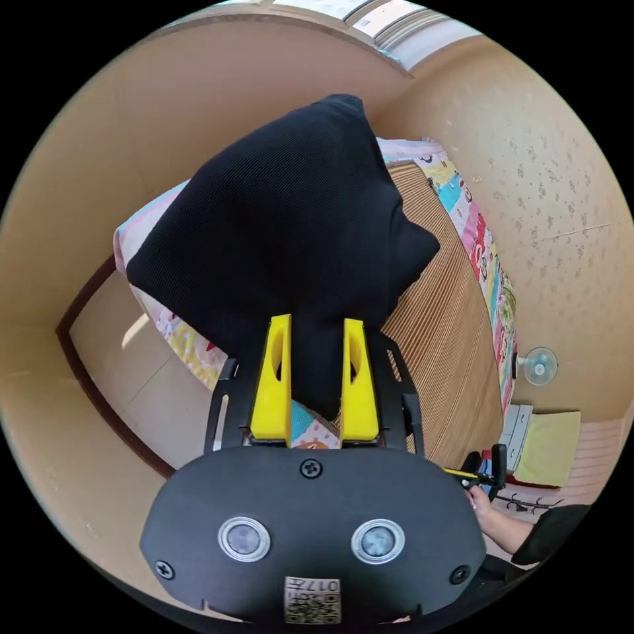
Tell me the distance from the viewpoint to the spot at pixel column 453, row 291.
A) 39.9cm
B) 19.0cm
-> A)
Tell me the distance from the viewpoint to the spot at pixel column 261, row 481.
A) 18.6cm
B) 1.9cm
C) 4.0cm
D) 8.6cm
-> C)
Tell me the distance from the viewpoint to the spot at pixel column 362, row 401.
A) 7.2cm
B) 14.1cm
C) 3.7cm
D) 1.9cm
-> A)
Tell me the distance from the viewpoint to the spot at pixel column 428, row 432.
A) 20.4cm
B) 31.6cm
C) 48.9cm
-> B)
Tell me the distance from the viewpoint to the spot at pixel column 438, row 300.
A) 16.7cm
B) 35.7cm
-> B)
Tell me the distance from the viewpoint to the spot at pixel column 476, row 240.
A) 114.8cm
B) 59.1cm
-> B)
